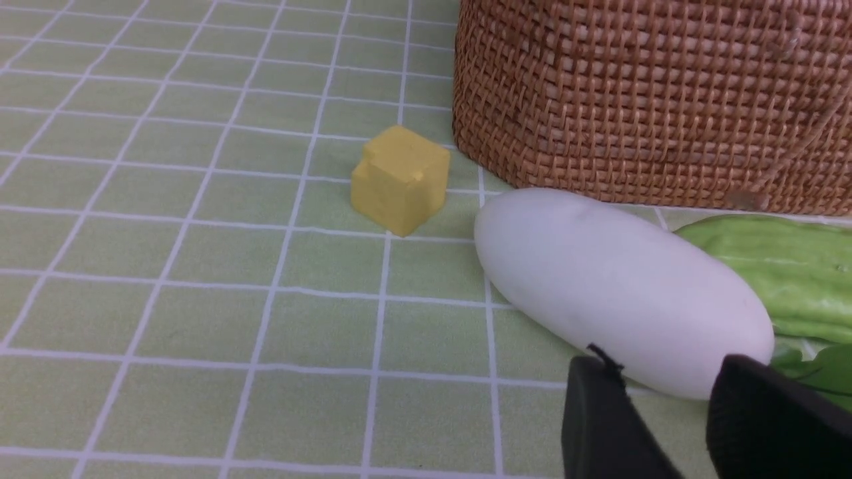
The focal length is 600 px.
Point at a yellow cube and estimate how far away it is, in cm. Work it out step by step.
Position in the image: (401, 173)
Opposite edges: (379, 224), (422, 137)
Span in pixels = sqrt((422 - 379)^2 + (224 - 137)^2) = 97 px
Physical span ≈ 4.6 cm
Depth = focal length * physical span / span in pixels = 600 * 4.6 / 97 = 28.5 cm
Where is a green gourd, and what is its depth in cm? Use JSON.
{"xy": [788, 255], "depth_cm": 23.6}
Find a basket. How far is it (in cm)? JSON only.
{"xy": [646, 102], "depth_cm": 27.6}
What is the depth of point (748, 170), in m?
0.300
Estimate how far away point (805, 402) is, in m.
0.094
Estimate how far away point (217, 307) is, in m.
0.250
